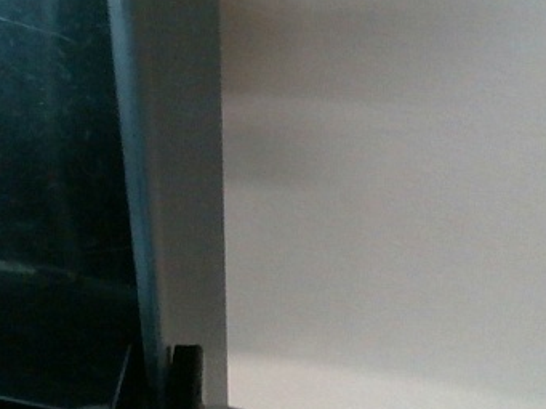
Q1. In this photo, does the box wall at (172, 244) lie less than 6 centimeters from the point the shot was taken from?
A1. no

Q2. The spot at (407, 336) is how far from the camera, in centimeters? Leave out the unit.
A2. 35.0

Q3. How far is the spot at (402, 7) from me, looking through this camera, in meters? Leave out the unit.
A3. 0.266

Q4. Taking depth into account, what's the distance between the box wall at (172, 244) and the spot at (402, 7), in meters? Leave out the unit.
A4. 0.176

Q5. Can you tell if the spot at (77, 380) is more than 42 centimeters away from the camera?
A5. no

